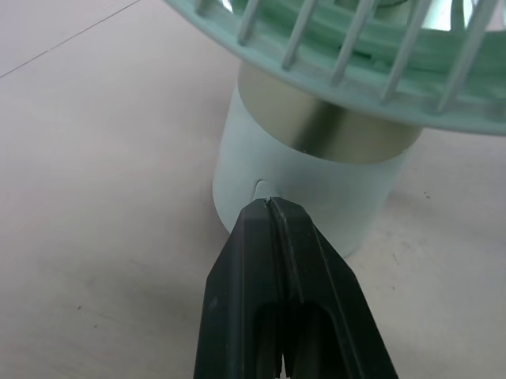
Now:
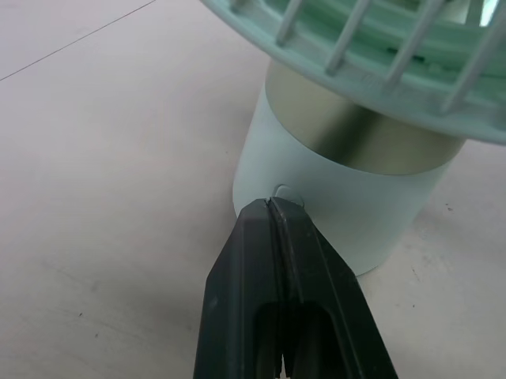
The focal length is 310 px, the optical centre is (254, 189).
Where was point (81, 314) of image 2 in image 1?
[79, 308]
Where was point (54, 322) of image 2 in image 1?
[54, 316]
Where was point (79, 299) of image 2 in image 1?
[76, 294]
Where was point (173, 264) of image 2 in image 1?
[165, 258]
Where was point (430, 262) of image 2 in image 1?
[408, 246]
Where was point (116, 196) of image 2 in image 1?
[108, 195]
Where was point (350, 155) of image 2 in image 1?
[322, 148]
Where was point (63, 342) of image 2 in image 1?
[63, 334]
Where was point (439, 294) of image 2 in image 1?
[417, 275]
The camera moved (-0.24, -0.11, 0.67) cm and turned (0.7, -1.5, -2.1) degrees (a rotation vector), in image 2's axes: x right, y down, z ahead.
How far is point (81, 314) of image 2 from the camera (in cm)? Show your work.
Same point in image 1: (79, 308)
Lens distortion: small
With the camera's turn undone = (79, 308) rotated by (-0.7, 1.5, 2.1) degrees = (85, 304)
Disparity in y = 304 - 314 = -10 px
Pixels from centre = 304 - 189 = 115 px
Depth = (focal length × move down - pixels from centre × move ahead) / disparity = (310 × (-0.11) - 115 × 0.67) / (-10) = (-34.1 - 77.05) / (-10) = -111.15 / (-10) = 11.1 cm
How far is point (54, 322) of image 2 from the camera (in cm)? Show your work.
Same point in image 1: (54, 316)
Lens distortion: small
With the camera's turn undone = (54, 316) rotated by (-0.7, 1.5, 2.1) degrees = (60, 311)
Disparity in y = 311 - 322 = -11 px
Pixels from centre = 311 - 189 = 122 px
Depth = (focal length × move down - pixels from centre × move ahead) / disparity = (310 × (-0.11) - 122 × 0.67) / (-11) = (-34.1 - 81.74) / (-11) = -115.84 / (-11) = 10.5 cm
